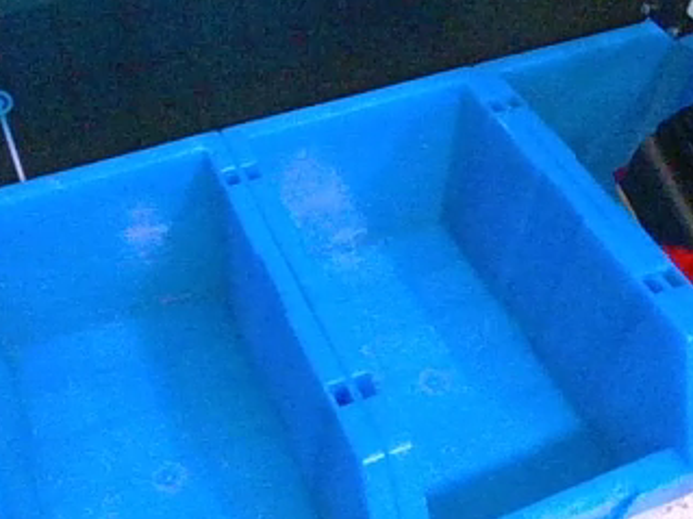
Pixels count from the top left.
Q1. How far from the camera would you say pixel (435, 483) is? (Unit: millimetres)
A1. 436 mm.

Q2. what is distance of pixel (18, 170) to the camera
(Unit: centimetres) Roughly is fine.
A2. 53 cm.

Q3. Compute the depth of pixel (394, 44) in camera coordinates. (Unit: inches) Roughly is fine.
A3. 24 in.

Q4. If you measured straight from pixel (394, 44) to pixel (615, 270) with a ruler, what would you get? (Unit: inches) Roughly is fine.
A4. 11 in.

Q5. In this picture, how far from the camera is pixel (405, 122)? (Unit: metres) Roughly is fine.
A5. 0.48 m.

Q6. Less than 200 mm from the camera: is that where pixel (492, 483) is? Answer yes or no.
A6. No.

